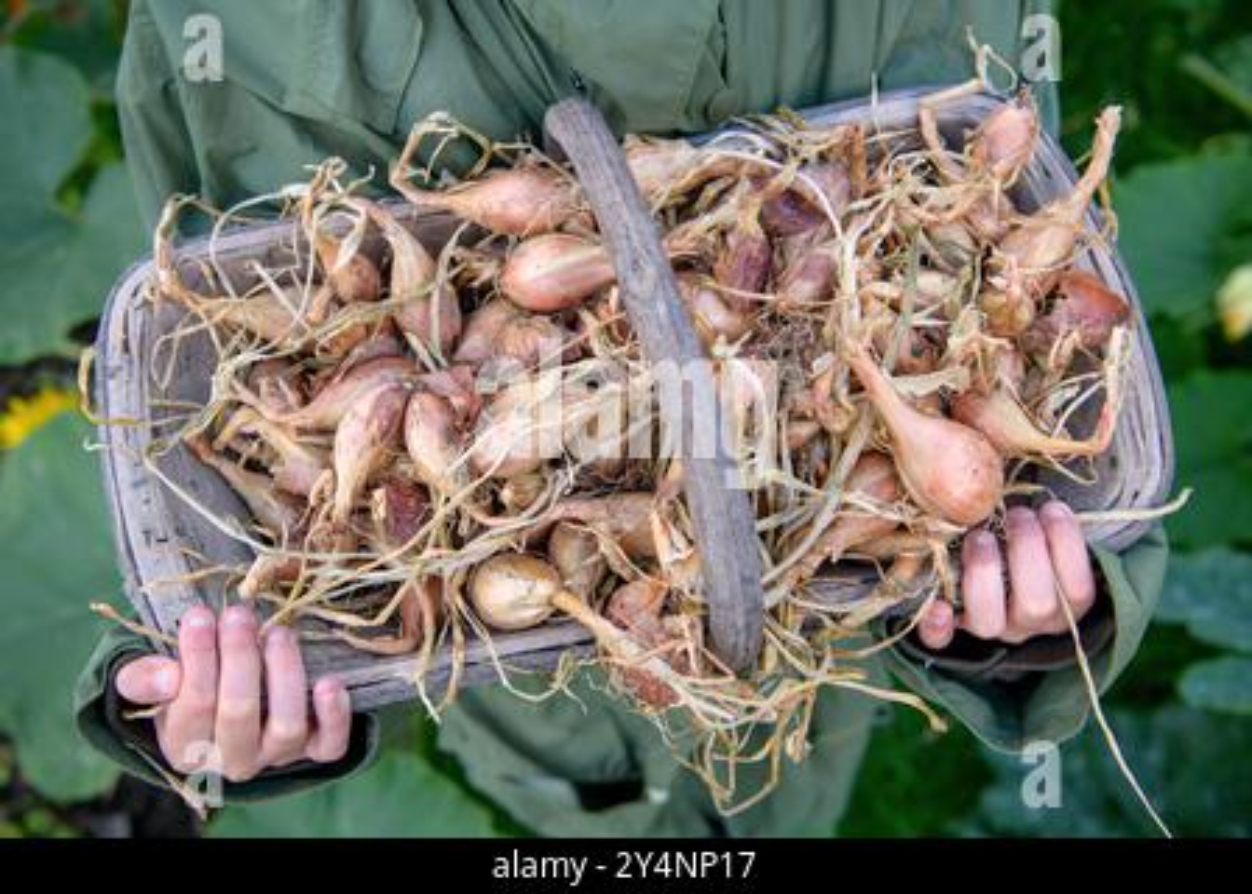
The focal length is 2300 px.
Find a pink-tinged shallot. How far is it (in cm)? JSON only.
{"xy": [507, 199], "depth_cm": 88.4}
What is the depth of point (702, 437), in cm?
79.3
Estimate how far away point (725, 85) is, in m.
0.908
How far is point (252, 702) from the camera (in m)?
0.863
